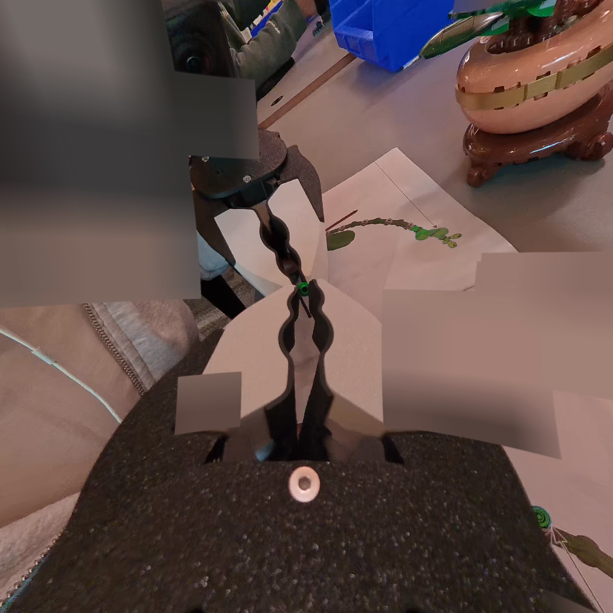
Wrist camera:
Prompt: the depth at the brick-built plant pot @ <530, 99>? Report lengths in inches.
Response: Roughly 5.5 inches.

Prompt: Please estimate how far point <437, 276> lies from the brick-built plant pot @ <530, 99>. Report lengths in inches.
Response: Roughly 4.1 inches.

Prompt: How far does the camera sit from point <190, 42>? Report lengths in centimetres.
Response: Roughly 12.4 centimetres.

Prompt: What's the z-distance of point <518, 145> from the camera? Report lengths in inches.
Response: Roughly 6.5 inches.

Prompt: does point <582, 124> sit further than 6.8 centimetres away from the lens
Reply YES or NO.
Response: YES.

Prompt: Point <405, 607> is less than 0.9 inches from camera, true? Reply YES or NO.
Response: NO.

